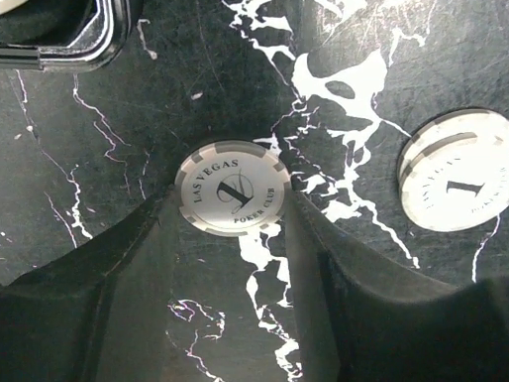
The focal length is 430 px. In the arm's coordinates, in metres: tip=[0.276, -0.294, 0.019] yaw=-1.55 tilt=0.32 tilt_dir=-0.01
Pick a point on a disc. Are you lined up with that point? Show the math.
Disc: at (234, 179)
Going straight down, the gripper lands at: (230, 198)
Error right in the image ~ 0.002 m
Error up in the image ~ 0.010 m
Image right, in the arm's axes = (cos(yaw), sin(yaw)) = (cos(-1.55), sin(-1.55)) = (0.021, -1.000)
Image up, in the arm's axes = (-sin(yaw), cos(yaw)) = (1.000, 0.021)
Move = error right * image right + error up * image up = 0.002 * (0.021, -1.000) + 0.010 * (1.000, 0.021) = (0.010, -0.002) m
New position = tip + move = (0.276, -0.294) + (0.010, -0.002) = (0.286, -0.296) m
Distance to move = sqrt(0.010**2 + (-0.002)**2) = 0.010 m
Lined up (within 0.02 m)? 0.010 < 0.02, so yes
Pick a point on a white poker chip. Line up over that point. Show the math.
White poker chip: at (481, 121)
Going straight down, the gripper lands at: (230, 198)
Error right in the image ~ 0.079 m
Error up in the image ~ 0.030 m
Image right, in the arm's axes = (cos(yaw), sin(yaw)) = (cos(-1.55), sin(-1.55)) = (0.021, -1.000)
Image up, in the arm's axes = (-sin(yaw), cos(yaw)) = (1.000, 0.021)
Move = error right * image right + error up * image up = 0.079 * (0.021, -1.000) + 0.030 * (1.000, 0.021) = (0.032, -0.078) m
New position = tip + move = (0.276, -0.294) + (0.032, -0.078) = (0.308, -0.372) m
Distance to move = sqrt(0.032**2 + (-0.078)**2) = 0.084 m
Lined up before the move (within 0.02 m)? 0.084 >= 0.02, so no
